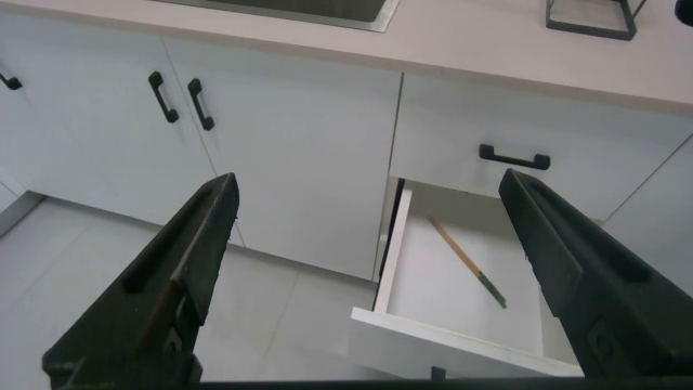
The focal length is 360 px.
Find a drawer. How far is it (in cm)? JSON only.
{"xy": [607, 144], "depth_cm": 49.4}
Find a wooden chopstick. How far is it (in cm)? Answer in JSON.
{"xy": [462, 256], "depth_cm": 76.1}
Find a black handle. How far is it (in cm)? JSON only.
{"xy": [539, 164], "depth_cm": 53.7}
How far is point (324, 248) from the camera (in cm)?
94.0
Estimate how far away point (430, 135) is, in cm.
57.4
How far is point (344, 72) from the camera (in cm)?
52.4
